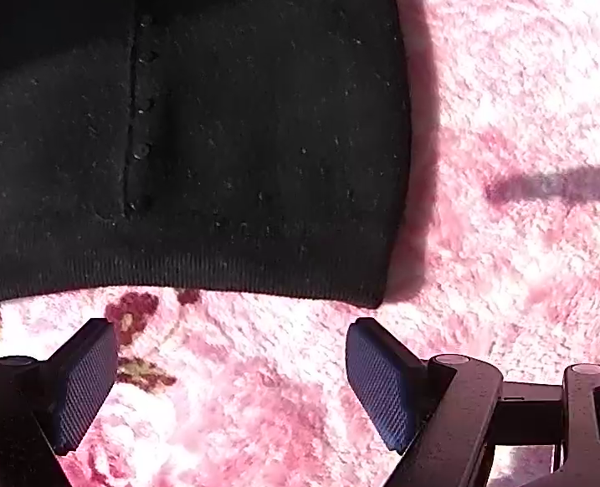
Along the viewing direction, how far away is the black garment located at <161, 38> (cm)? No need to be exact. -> ~44 cm
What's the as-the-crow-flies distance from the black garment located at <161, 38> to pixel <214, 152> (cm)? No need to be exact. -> ~11 cm
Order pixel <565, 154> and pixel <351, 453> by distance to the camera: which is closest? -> pixel <351, 453>
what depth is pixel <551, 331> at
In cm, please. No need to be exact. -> ~40 cm
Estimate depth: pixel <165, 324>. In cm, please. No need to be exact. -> ~39 cm
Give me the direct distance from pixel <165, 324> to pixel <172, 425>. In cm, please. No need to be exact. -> ~6 cm
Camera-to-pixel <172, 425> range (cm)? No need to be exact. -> ~37 cm
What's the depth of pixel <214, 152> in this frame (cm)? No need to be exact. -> ~42 cm
